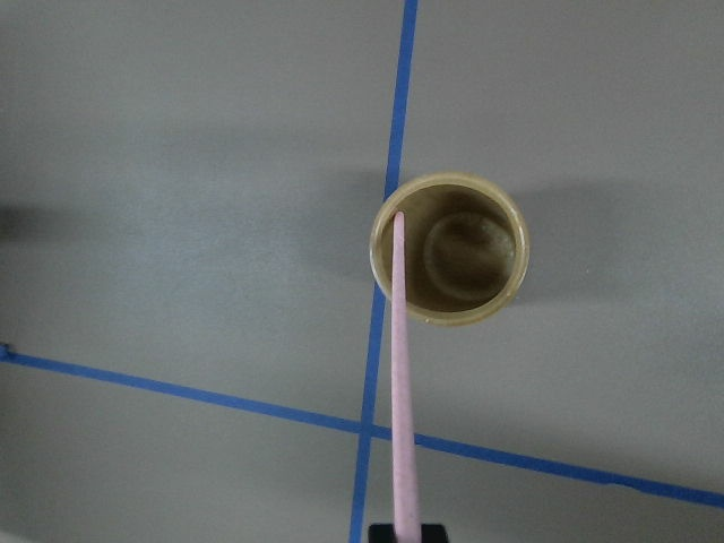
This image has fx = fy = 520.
1. Out of the pink chopstick at (401, 375) and the point at (630, 49), which is closer in?
the pink chopstick at (401, 375)
2. Need the farther of the point at (2, 16) and the point at (482, 368) from the camera.
the point at (2, 16)
3. How far from the camera would you say the point at (496, 522) is?
40.2 centimetres
4. Depth check: which is nearer the camera, the point at (653, 145) or the point at (144, 177)?
the point at (653, 145)
